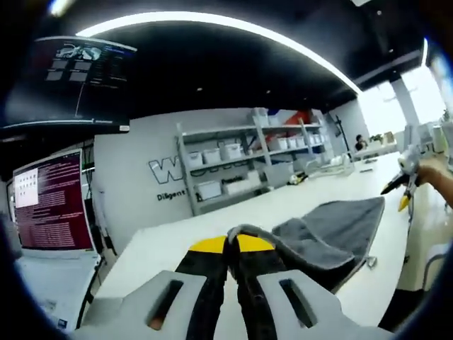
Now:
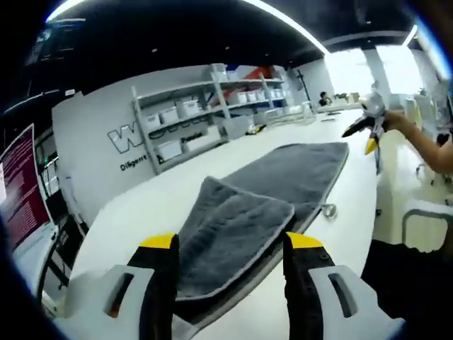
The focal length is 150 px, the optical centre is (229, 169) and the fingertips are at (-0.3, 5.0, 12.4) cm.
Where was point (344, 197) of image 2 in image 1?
[382, 249]
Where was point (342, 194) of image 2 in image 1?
[380, 247]
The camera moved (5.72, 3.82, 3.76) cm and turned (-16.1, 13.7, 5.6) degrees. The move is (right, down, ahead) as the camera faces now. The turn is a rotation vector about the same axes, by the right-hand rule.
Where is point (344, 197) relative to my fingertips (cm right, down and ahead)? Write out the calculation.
In image 1: (382, 249)
Lens distortion: too large to triangulate
Depth by eye ≈ 20.9 cm
Right of the camera ≈ 20.6 cm
Down from the camera ≈ 4.9 cm
Offset = (right, down, depth) − fingertips = (20.6, 4.9, 20.9) − (-0.3, 5.0, 12.4) = (20.9, -0.1, 8.5) cm
Between the fingers? no
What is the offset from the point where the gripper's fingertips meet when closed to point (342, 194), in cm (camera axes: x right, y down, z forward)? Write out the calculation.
In image 1: (380, 247)
Lens distortion: too large to triangulate
Depth by eye ≈ 21.7 cm
Right of the camera ≈ 20.9 cm
Down from the camera ≈ 4.6 cm
Offset = (right, down, depth) − fingertips = (20.9, 4.6, 21.7) − (-0.3, 5.0, 12.4) = (21.2, -0.4, 9.3) cm
Between the fingers? no
